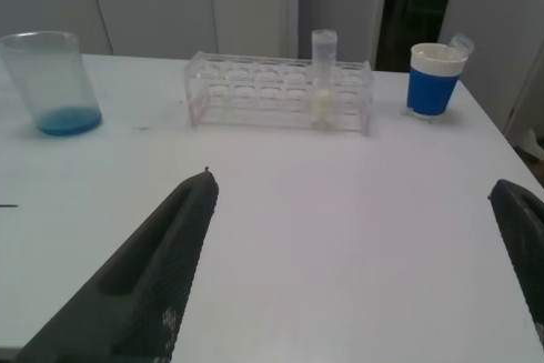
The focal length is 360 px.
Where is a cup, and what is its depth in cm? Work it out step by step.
Pixel: (41, 56)
Edges: (33, 32), (64, 134)
Apparent size = √((64 - 33)² + (134 - 32)²) = 107 px
Physical size ≈ 12.0 cm
Distance = focal length · physical size / apparent size = 360 · 12.0 / 107 = 40.4 cm
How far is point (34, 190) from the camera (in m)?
0.365
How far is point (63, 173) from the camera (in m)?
0.388
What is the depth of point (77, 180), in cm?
38.1
